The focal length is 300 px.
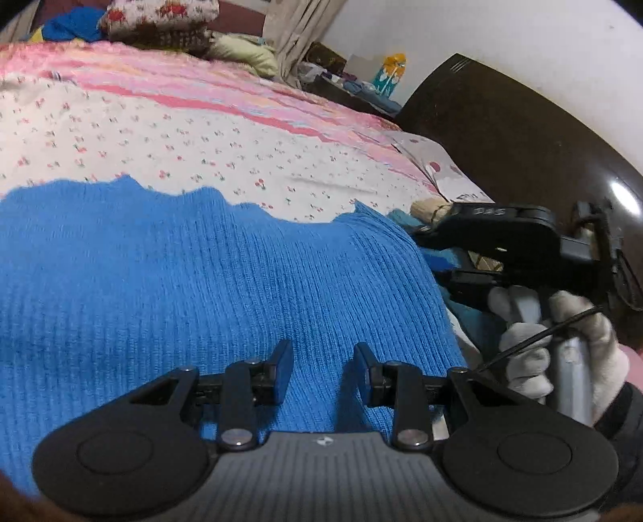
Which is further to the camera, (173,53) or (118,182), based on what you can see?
(173,53)

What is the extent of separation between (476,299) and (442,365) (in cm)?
11.1

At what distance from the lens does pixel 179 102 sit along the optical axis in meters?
0.399

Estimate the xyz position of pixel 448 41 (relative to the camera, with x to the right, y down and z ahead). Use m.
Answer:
(0.737, -1.402, 1.236)

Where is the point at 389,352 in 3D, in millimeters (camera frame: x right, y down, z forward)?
(35, 40, 157)

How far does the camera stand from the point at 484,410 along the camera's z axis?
64 mm

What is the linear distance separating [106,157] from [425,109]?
4.900 feet

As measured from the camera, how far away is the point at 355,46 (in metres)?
1.781

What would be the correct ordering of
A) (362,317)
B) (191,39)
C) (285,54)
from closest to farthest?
(362,317) → (191,39) → (285,54)

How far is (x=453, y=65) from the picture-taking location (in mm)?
1191

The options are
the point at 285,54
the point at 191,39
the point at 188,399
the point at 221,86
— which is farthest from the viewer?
the point at 285,54

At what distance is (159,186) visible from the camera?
244mm

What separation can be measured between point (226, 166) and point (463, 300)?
11.74 inches

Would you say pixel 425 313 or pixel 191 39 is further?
pixel 191 39

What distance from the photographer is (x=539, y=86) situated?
922mm

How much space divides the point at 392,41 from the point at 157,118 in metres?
1.967

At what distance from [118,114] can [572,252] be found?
51.8 centimetres

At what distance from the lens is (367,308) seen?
16.6 cm

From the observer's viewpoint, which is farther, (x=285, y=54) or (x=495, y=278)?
(x=285, y=54)

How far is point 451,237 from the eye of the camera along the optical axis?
0.199 metres

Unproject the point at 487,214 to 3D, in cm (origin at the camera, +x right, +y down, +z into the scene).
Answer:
(10.9, -4.3, 17.6)

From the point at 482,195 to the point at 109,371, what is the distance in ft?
3.605

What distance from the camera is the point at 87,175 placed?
199 mm
